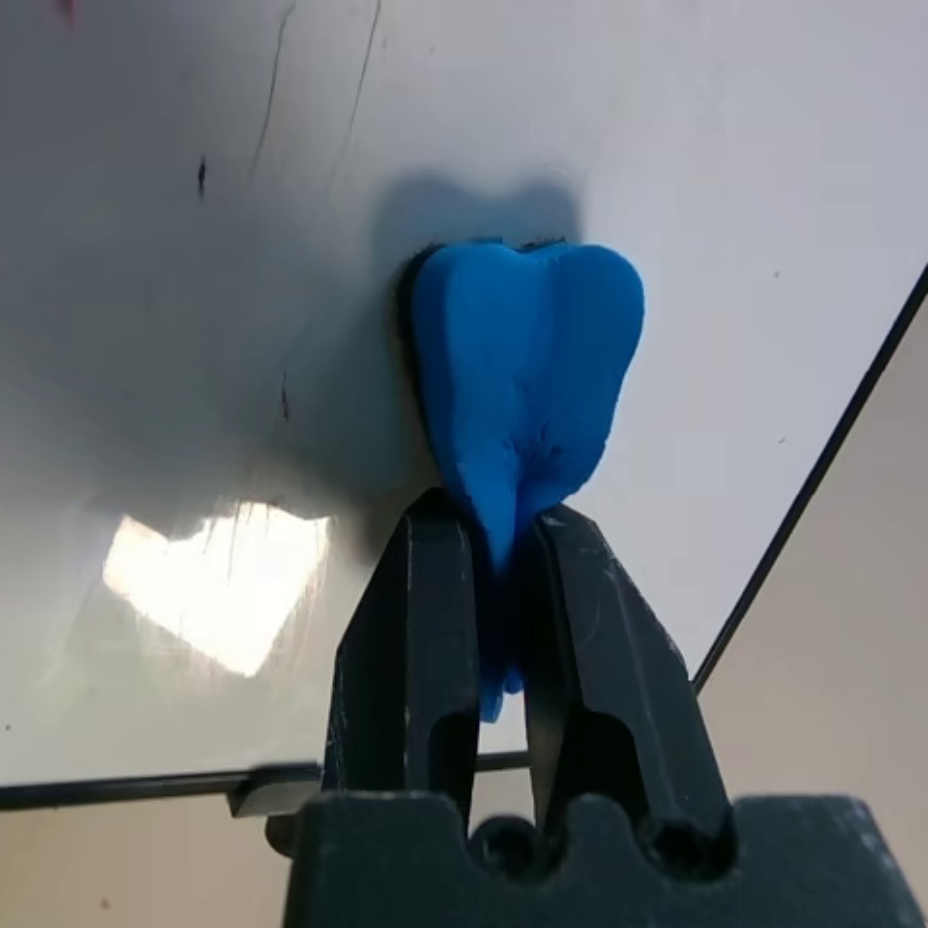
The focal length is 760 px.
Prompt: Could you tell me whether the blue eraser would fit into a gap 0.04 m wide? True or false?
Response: True.

